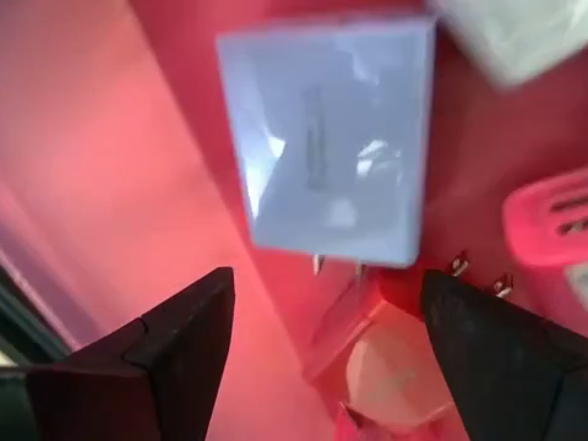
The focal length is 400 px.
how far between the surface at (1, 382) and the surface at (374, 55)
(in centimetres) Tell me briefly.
The Euclidean distance from the surface at (1, 382) to the surface at (374, 55) measures 7.2cm.
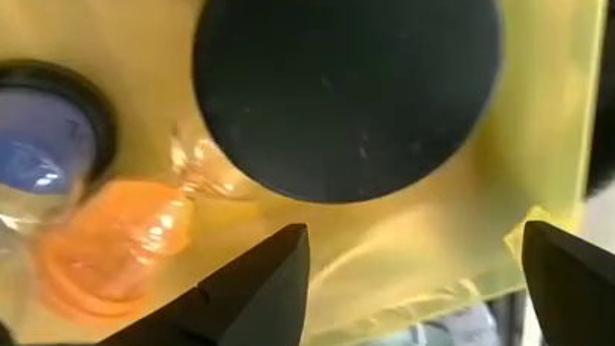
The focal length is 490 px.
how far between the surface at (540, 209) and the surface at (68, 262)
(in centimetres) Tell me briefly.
The Euclidean distance from the surface at (540, 209) to the surface at (68, 262) measures 16.8cm.
